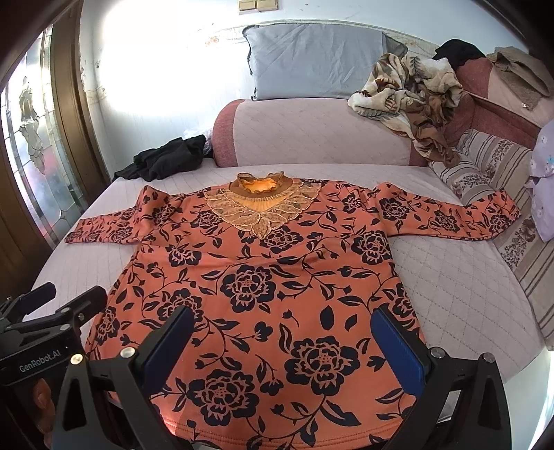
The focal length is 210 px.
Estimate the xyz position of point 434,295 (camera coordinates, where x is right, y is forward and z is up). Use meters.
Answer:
(0.227, 0.250, -0.079)

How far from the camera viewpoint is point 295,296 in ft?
0.885

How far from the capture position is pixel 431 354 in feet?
0.201

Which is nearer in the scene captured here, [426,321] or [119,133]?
[426,321]

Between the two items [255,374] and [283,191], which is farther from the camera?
[283,191]

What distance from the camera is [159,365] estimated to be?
68mm

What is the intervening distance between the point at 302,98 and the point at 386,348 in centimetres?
81.5

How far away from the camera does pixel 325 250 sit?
0.322 m

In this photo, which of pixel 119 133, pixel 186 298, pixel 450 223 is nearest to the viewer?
pixel 186 298

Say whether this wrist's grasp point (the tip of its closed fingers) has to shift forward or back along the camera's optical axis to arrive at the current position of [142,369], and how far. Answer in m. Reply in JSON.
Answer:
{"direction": "back", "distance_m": 0.073}

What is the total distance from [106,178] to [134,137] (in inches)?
12.73

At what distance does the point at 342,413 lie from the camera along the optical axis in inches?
6.12

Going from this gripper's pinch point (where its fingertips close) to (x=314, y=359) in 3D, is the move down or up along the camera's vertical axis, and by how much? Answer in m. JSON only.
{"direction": "down", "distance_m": 0.090}

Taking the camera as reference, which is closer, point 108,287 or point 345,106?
point 108,287

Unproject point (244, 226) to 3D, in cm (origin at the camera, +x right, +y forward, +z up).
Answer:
(-6.8, 39.5, 3.0)

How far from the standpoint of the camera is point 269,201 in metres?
0.460

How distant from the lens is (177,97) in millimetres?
777

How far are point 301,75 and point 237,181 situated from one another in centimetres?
50.9

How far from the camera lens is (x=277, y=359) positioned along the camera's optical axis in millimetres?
207

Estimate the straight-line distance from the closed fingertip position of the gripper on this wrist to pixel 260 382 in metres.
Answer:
0.127

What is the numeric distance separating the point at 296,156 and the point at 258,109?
0.727 ft

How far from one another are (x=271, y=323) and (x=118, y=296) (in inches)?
10.31

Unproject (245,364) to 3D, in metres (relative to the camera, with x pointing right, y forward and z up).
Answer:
(-0.039, 0.204, -0.133)

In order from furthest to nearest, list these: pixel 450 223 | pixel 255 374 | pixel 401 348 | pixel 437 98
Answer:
pixel 437 98 → pixel 450 223 → pixel 255 374 → pixel 401 348

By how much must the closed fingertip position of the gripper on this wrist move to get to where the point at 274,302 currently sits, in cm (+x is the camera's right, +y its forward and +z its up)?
(-1.0, 13.6, -4.0)

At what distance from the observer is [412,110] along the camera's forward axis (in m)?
0.542

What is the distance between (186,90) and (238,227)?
0.877 metres
